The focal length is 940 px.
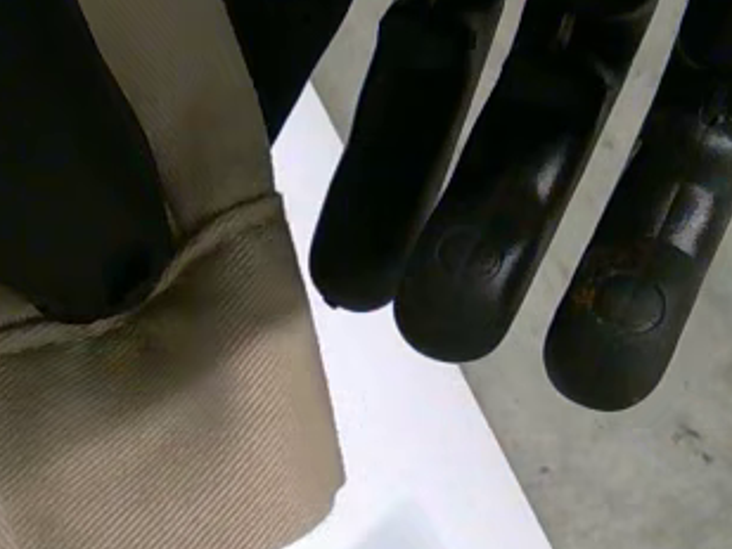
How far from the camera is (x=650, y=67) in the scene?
1.790ft

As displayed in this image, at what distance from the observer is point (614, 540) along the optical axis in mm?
580

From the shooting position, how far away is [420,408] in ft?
1.608

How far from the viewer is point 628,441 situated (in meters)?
0.571

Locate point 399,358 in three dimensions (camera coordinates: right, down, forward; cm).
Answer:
(1.8, 4.6, 50.2)

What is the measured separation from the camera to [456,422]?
535 mm

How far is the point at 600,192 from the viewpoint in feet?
1.845

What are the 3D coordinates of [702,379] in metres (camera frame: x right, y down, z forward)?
(0.198, 0.063, 0.555)

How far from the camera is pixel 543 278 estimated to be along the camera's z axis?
0.577m

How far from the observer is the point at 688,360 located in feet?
1.823

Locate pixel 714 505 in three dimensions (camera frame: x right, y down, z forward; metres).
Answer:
(0.210, 0.140, 0.559)

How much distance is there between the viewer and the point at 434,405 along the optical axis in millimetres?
517
